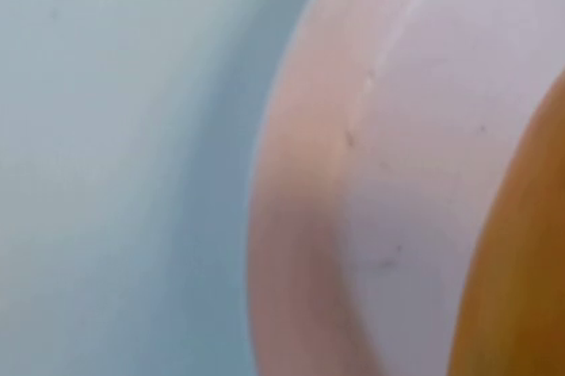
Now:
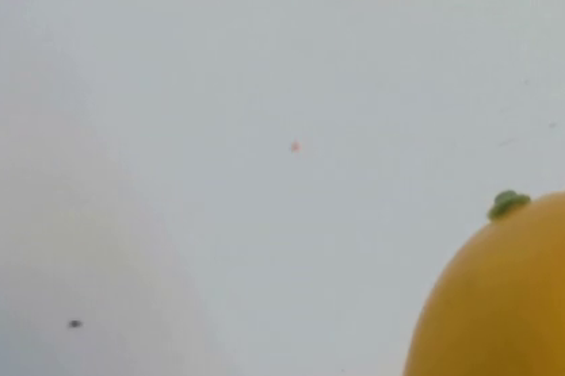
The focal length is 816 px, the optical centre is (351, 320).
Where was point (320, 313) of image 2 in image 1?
out of view
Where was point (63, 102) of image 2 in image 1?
out of view
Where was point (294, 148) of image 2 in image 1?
out of view
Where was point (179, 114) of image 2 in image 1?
out of view
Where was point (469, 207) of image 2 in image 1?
out of view
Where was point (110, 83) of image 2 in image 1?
out of view
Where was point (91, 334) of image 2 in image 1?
out of view
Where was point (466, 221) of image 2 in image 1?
out of view
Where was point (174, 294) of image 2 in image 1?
out of view
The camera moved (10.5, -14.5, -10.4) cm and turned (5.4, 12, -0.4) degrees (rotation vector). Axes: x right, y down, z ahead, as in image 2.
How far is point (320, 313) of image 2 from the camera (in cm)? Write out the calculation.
In image 1: out of view, so can't triangulate
Estimated depth ~ 29.0 cm
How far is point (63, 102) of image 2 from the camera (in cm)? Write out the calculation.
In image 1: out of view, so can't triangulate
Estimated depth ~ 28.8 cm
